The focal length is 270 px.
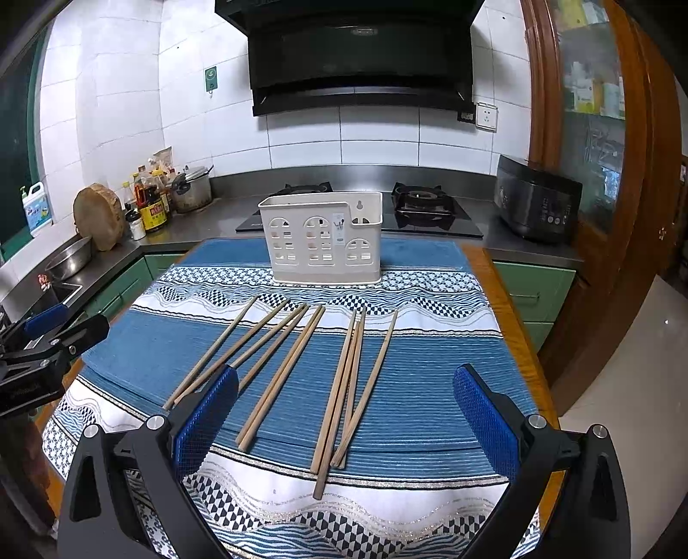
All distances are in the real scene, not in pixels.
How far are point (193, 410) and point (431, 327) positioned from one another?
0.326m

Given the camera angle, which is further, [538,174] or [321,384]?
[538,174]

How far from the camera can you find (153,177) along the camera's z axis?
0.850 metres

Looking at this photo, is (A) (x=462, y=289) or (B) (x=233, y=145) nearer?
(A) (x=462, y=289)

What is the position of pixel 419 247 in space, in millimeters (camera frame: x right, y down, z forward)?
(171, -100, 570)

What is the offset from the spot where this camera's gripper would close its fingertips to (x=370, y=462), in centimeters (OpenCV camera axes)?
(2.4, 12.3, 8.2)

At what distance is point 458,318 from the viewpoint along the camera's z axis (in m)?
0.362

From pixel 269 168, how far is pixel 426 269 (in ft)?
3.146

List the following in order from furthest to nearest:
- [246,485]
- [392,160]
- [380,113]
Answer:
[392,160], [380,113], [246,485]

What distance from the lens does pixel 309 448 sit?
0.225 meters

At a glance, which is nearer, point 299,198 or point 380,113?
point 299,198

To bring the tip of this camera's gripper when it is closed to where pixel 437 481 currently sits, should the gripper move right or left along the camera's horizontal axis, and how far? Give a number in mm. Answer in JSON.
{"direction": "right", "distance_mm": 86}

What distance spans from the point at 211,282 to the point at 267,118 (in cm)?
89.6

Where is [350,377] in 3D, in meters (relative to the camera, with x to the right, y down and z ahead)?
(0.008, 0.097, 0.293)

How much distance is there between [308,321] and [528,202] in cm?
69.8

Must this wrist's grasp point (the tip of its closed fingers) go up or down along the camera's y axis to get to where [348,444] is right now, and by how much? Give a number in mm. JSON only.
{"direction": "down", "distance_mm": 109}

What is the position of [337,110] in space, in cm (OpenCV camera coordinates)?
(-2.3, -75.7, 91.2)

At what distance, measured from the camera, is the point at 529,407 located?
21.5 centimetres

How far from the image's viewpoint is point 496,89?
28.17 inches

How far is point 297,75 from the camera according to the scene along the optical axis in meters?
0.764

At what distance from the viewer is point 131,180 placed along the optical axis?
861 mm

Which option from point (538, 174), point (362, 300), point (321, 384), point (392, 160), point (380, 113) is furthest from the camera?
point (392, 160)

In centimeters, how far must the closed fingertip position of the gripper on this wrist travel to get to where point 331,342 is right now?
21.3

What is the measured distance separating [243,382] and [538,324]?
0.901 m

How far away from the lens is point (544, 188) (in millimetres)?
540

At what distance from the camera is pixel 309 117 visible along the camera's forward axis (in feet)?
3.092

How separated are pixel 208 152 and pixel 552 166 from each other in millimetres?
1573
